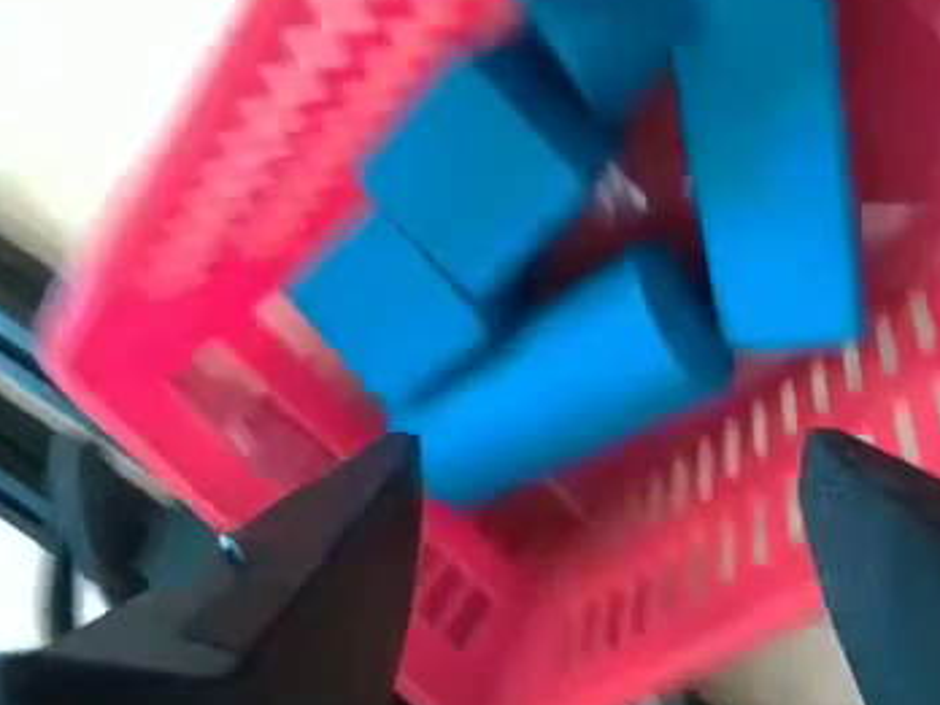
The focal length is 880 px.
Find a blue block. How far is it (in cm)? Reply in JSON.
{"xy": [611, 360], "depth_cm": 14.4}
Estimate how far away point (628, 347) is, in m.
0.142
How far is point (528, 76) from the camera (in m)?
0.133
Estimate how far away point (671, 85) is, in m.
0.142
